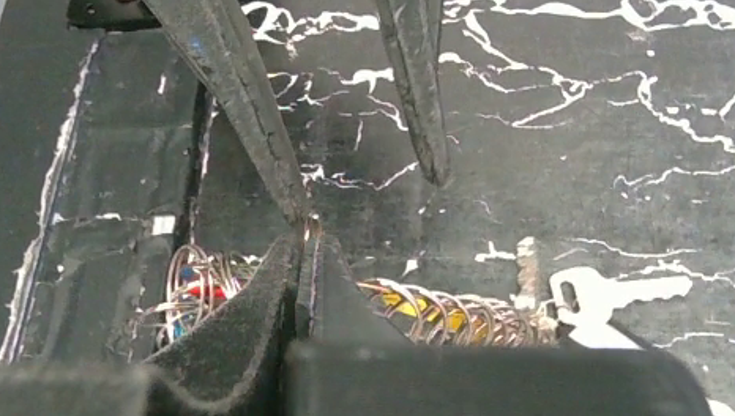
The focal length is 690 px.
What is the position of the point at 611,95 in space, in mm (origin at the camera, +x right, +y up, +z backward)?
(110, 51, -311)

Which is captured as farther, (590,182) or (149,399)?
(590,182)

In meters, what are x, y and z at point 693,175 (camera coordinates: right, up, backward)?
(0.136, 0.014, -0.291)

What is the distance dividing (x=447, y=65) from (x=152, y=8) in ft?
0.689

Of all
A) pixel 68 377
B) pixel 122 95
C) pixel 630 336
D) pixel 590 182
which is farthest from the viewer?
pixel 122 95

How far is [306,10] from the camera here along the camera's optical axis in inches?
13.80

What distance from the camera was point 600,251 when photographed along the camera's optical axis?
0.925 ft

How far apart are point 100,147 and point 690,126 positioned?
0.274m

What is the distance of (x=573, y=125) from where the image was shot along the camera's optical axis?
1.006 ft

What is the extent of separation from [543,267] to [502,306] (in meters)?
0.024

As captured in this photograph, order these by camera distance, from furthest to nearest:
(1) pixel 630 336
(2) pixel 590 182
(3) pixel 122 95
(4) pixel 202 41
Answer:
(3) pixel 122 95
(2) pixel 590 182
(1) pixel 630 336
(4) pixel 202 41

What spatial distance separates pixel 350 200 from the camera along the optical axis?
303 millimetres

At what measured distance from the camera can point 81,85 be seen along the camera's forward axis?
345 mm

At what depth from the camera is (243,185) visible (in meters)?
0.311

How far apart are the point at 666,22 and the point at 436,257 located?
16.1 cm

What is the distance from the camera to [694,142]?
0.975ft

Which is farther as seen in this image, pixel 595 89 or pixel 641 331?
pixel 595 89

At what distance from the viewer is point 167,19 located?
0.136 meters

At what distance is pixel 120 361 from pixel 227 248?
0.211 feet

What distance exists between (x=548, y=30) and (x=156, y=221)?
0.206m

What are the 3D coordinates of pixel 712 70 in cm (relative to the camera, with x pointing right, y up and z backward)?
(15.6, 6.3, -31.1)

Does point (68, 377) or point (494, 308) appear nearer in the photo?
point (68, 377)

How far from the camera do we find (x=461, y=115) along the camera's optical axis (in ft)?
1.032
